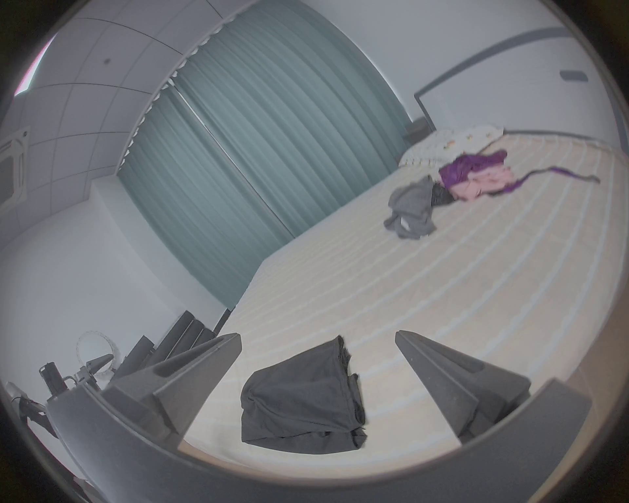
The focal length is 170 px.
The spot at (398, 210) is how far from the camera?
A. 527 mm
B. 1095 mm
A
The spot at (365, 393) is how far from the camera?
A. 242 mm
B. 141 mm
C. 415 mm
A
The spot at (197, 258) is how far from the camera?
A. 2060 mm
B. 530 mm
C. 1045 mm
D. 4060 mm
A
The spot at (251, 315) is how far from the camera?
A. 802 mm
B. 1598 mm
A
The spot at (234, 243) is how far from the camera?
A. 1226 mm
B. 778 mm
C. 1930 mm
C
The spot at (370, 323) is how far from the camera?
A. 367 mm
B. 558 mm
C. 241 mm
A
